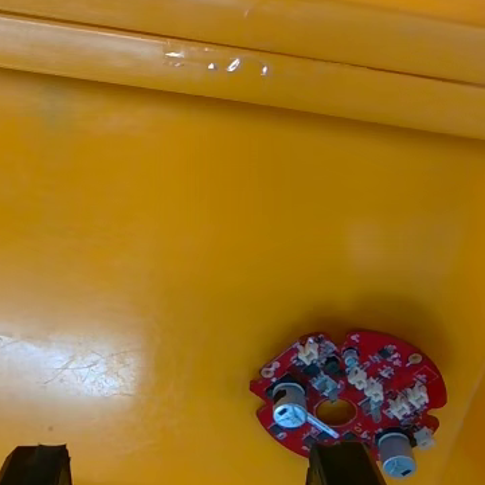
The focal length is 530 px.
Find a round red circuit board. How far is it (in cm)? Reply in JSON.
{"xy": [347, 394], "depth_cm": 25.5}
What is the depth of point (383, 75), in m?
0.15
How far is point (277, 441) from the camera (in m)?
0.28
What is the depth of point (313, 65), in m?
0.15
